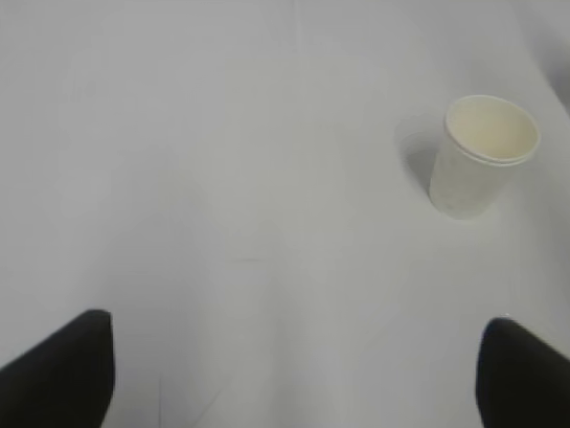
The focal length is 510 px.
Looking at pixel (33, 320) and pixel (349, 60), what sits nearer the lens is pixel (33, 320).
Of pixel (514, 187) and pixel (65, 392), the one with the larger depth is pixel (514, 187).
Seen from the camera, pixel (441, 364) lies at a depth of 0.366 m.
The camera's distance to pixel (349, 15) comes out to 0.643 m.
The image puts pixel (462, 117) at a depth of 0.409 m.
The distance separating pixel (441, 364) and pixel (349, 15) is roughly 0.453 m.
